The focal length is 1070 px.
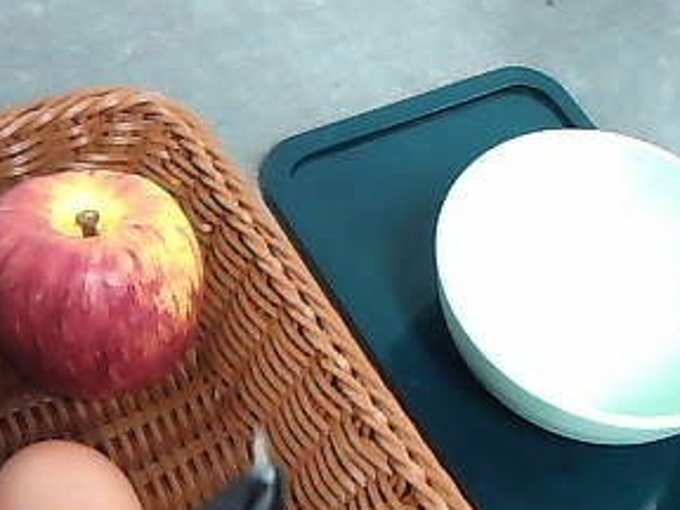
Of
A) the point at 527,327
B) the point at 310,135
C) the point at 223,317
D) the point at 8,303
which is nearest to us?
the point at 8,303

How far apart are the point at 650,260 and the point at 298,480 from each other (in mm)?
182

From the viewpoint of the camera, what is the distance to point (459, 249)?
1.368ft

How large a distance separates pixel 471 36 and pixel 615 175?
145 mm

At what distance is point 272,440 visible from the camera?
0.388 meters

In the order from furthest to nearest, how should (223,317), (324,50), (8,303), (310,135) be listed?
(324,50) → (310,135) → (223,317) → (8,303)

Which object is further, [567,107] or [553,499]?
[567,107]

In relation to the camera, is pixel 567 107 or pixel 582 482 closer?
pixel 582 482

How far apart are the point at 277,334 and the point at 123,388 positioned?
0.174 ft

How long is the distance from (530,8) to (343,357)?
29.3cm

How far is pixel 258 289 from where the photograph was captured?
386mm

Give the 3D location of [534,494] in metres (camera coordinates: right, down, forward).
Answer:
(0.074, 0.092, 0.406)

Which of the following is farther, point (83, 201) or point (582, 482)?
point (582, 482)

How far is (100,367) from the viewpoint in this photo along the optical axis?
36.4 cm

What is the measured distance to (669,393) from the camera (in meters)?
0.409

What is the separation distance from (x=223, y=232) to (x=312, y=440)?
3.27 inches

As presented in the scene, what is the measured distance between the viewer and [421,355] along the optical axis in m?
0.439

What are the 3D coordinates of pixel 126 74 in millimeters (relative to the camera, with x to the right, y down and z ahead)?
(-97, -83, 512)

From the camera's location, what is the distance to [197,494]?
1.262 ft

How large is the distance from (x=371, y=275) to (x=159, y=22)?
6.86 inches

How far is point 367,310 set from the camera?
0.449 m

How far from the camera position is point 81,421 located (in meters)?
0.396

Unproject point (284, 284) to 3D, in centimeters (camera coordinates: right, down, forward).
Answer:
(-1.9, 1.0, 37.7)
